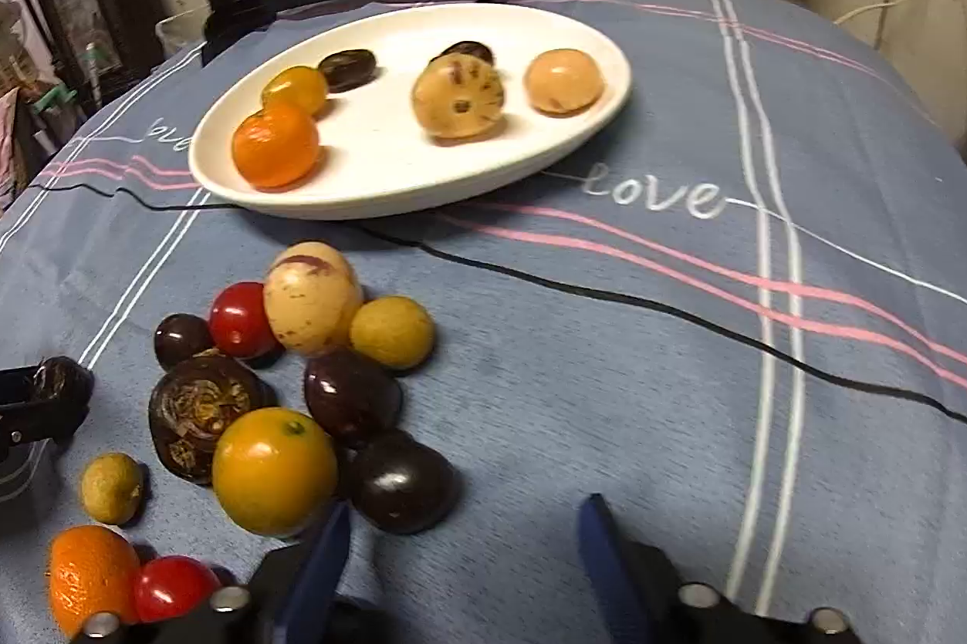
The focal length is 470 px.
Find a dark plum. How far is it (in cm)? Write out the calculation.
Pixel: (403, 483)
Edge pixels: (359, 448), (443, 520)
Size in pixels = sqrt((443 - 359)**2 + (520 - 448)**2) = 111 px
True size ~ 3.1 cm
Distance from the camera = focal length * true size / size in pixels = 470 * 3.1 / 111 = 13.1 cm
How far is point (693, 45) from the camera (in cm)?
25.7
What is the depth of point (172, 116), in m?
0.32
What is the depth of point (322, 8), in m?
0.41
